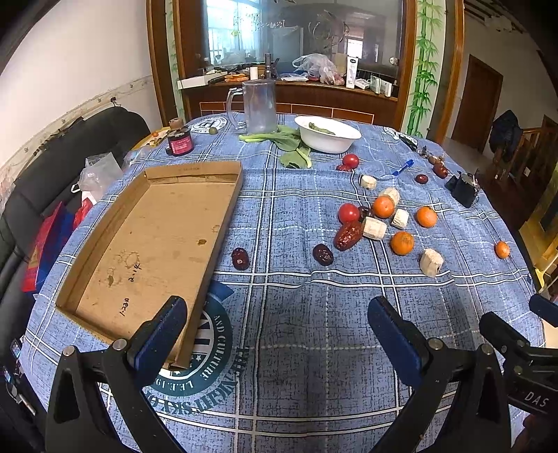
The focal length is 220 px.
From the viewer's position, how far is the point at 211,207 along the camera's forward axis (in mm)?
310

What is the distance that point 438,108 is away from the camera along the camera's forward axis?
2.380ft

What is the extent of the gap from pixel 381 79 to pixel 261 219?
0.931m

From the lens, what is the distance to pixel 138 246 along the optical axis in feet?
0.838

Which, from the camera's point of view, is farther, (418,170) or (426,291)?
(418,170)

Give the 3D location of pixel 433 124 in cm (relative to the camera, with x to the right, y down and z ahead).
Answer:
(83.3, -58.9, 81.3)

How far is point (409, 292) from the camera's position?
213mm

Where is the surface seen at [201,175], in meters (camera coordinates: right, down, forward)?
(-0.134, -0.103, 0.351)

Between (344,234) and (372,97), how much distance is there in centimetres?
88.9

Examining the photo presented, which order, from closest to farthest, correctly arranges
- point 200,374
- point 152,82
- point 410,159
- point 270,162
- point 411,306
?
point 200,374 → point 411,306 → point 270,162 → point 410,159 → point 152,82

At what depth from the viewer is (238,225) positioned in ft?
0.947

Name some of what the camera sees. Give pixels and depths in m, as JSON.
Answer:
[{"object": "whole cardboard tray", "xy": [157, 244], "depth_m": 0.259}]

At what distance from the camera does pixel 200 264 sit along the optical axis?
24.0 cm

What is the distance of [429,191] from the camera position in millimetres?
358

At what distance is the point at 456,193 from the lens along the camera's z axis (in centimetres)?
33.8

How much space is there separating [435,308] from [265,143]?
0.451 meters

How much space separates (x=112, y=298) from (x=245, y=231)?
0.201 meters
